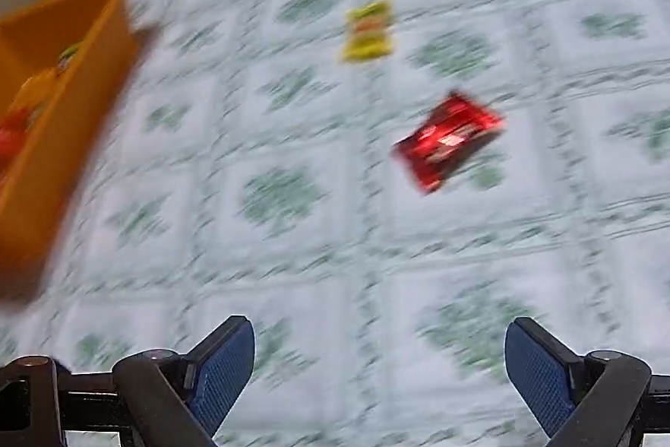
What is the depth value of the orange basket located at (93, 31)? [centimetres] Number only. 36.9
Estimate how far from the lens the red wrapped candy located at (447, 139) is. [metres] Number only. 0.281
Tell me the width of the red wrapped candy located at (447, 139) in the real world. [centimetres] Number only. 2.9
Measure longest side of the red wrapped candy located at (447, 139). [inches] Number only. 2.0
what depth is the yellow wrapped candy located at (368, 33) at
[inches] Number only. 14.1
